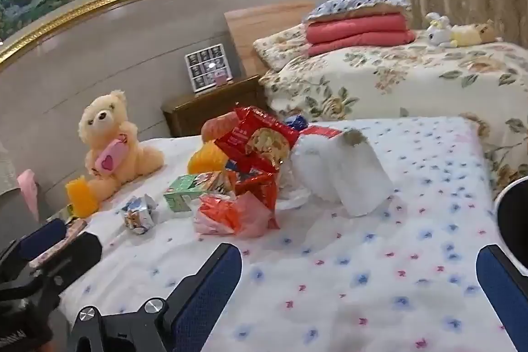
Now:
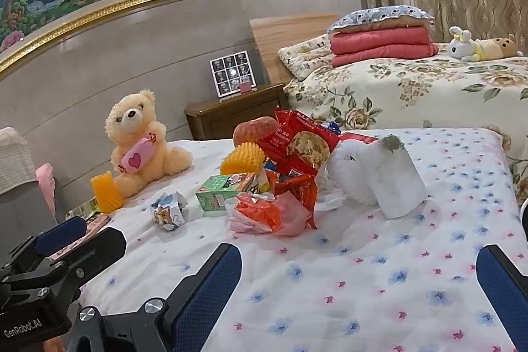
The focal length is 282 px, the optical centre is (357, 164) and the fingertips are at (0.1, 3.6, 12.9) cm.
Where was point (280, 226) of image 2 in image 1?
[242, 228]
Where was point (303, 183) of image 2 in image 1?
[264, 182]
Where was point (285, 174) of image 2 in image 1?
[245, 173]
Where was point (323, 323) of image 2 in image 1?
[283, 330]
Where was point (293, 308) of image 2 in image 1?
[254, 313]
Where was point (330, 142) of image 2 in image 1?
[290, 138]
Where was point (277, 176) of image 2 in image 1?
[237, 176]
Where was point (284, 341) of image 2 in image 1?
[246, 348]
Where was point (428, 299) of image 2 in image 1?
[391, 304]
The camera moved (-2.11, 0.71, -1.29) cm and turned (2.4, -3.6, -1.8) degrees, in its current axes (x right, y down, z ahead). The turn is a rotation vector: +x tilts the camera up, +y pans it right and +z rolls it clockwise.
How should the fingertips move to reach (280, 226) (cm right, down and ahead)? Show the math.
Same point in image 1: (242, 228)
Lens distortion: too large to triangulate
Estimated depth ≈ 26.5 cm
Right of the camera ≈ -7.6 cm
Down from the camera ≈ 6.1 cm
From the fingertips = (right, down, depth) - fingertips = (-7.6, 6.1, 26.5) - (0.1, 3.6, 12.9) = (-7.7, 2.5, 13.6) cm
If I closed now, would that point be between the fingertips? no
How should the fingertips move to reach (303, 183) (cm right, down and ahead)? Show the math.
Same point in image 1: (264, 182)
Lens distortion: too large to triangulate
Estimated depth ≈ 28.5 cm
Right of the camera ≈ -5.6 cm
Down from the camera ≈ 2.0 cm
From the fingertips = (right, down, depth) - fingertips = (-5.6, 2.0, 28.5) - (0.1, 3.6, 12.9) = (-5.7, -1.6, 15.6) cm
If I closed now, would that point be between the fingertips? no
